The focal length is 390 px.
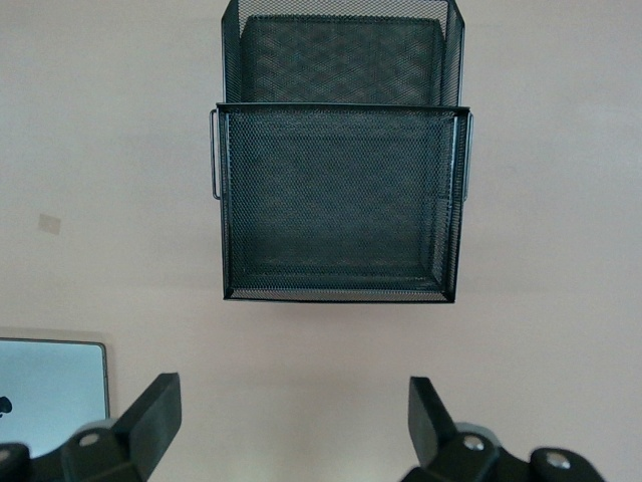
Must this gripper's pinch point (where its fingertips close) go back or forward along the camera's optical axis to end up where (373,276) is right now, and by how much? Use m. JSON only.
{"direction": "forward", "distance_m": 0.322}

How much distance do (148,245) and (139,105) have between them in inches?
7.55

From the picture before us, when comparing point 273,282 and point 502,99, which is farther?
point 502,99

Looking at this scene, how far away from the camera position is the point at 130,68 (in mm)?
511

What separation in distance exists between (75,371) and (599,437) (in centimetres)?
82.5

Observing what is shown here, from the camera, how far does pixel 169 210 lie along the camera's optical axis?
546 mm

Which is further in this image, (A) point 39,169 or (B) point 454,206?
(A) point 39,169

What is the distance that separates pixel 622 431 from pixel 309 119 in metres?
0.68

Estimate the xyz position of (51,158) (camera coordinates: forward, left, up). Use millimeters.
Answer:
(532, 376, 117)

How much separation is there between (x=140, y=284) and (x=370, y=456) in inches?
17.57

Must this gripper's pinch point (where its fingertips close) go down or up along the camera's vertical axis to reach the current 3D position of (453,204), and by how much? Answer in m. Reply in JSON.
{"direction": "up", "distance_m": 0.100}

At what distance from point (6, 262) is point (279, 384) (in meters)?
0.44

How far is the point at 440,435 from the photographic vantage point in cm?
11.3

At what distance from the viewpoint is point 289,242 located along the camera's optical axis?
55.2cm

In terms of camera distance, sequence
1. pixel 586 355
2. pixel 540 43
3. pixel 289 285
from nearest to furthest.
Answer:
pixel 289 285 → pixel 540 43 → pixel 586 355

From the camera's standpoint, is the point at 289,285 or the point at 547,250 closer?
the point at 289,285

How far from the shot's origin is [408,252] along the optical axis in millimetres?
554

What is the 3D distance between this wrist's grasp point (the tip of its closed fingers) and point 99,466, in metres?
0.08

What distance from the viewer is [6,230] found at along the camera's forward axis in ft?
1.81

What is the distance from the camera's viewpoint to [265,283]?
1.442 feet

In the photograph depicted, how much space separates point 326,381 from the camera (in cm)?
59.5

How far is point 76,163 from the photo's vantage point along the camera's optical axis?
0.53 meters

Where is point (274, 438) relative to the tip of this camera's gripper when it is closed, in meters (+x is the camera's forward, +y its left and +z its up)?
(0.449, 0.067, -0.250)

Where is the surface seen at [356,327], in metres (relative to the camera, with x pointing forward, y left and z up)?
(0.579, -0.049, -0.127)

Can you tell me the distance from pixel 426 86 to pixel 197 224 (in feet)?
1.20

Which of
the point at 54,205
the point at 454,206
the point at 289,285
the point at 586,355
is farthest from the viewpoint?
the point at 586,355

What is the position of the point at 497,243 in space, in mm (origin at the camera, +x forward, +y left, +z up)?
(555, -249, -1)
